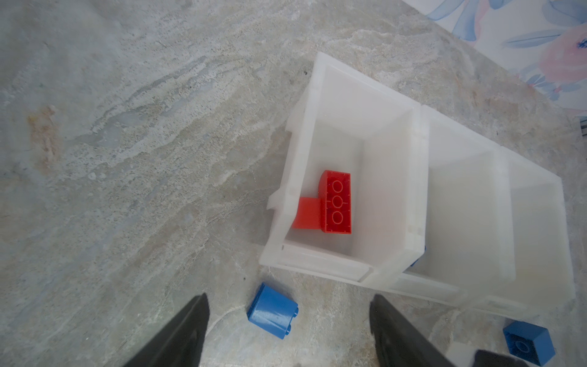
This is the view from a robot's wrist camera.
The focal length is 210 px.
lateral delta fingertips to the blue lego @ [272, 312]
1.6 cm left.

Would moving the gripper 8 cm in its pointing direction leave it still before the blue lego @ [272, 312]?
No.

